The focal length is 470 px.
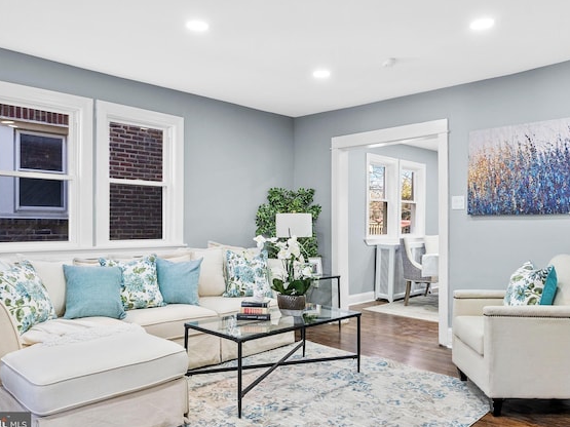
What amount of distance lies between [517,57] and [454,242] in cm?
170

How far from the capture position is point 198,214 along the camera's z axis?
489cm

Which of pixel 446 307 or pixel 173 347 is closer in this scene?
pixel 173 347

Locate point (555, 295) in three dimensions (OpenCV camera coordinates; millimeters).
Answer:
(1828, 553, 3135)

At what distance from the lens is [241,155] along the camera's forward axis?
5.33 meters

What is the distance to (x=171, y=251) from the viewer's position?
4370mm

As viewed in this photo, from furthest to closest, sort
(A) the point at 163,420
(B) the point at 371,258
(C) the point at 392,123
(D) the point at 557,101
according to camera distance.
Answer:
(B) the point at 371,258 → (C) the point at 392,123 → (D) the point at 557,101 → (A) the point at 163,420

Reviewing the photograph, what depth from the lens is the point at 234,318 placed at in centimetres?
331

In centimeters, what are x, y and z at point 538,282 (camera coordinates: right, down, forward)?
(173, 47, 316)

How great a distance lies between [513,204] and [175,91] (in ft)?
11.1

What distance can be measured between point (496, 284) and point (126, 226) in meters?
3.46

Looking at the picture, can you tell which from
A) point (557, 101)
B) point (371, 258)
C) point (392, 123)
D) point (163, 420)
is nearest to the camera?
point (163, 420)

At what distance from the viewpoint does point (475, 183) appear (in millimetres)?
4277

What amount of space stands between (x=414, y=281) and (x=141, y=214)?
3.84 m

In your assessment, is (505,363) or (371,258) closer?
(505,363)

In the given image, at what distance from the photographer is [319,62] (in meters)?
3.88

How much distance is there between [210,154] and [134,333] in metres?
2.55

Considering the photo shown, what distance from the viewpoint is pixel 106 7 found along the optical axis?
2903 mm

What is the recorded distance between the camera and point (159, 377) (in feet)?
8.20

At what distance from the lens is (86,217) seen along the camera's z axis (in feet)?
13.4

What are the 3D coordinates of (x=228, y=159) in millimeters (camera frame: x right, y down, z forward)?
(-627, -599, 5184)

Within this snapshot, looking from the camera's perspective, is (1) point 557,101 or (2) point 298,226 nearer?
(1) point 557,101

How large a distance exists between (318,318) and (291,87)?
2396 mm
